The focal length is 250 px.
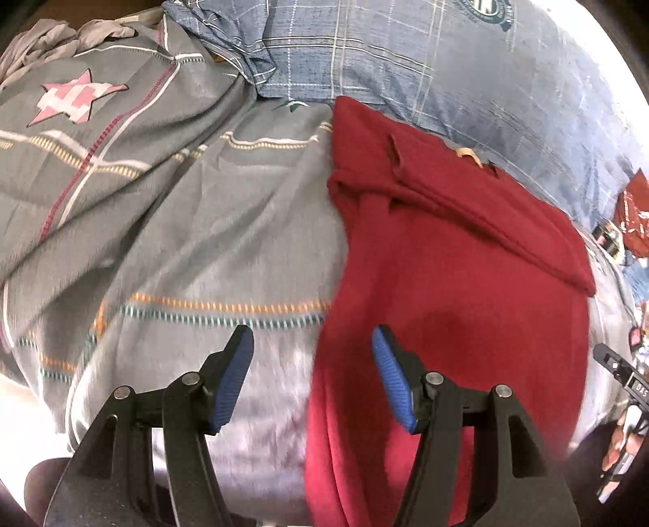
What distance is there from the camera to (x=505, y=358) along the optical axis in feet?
0.414

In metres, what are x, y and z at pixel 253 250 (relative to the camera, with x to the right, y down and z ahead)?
(-0.038, -0.009, 0.153)

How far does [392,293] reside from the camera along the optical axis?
141mm

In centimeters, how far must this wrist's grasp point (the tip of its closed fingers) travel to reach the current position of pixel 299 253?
5.1

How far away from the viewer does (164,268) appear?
0.128 meters

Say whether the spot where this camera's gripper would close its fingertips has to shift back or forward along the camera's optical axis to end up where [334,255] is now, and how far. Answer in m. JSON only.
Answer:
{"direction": "forward", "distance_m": 0.032}

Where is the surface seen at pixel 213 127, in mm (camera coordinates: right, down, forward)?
(-107, -145, 220)

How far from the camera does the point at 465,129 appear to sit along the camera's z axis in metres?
0.336

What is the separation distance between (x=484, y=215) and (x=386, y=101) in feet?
0.866

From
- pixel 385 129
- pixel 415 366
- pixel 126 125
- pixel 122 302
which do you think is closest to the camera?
pixel 415 366

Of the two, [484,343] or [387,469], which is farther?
[484,343]

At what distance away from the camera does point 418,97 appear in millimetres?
314

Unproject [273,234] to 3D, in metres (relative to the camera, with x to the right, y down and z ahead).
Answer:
(-0.027, -0.020, 0.161)

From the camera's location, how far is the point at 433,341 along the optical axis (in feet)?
0.424

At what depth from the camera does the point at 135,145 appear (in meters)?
0.142

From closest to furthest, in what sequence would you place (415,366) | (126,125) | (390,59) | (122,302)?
(415,366), (122,302), (126,125), (390,59)

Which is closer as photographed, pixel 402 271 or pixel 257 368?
pixel 257 368

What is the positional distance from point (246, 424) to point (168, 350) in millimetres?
58

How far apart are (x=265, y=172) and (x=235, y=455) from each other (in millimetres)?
207

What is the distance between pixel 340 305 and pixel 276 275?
0.147ft

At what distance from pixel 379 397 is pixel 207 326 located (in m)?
0.099

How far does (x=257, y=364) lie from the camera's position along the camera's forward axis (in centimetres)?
12.2

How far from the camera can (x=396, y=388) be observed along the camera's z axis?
0.077 meters

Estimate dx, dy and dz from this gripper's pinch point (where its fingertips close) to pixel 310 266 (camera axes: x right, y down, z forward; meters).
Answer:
(-0.003, -0.034, 0.025)

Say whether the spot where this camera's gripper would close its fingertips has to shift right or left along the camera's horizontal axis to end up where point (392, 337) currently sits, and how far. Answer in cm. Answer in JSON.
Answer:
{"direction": "right", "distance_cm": 3.3}

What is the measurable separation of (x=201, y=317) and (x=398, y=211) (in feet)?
0.493

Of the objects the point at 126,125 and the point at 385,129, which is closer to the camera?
the point at 126,125
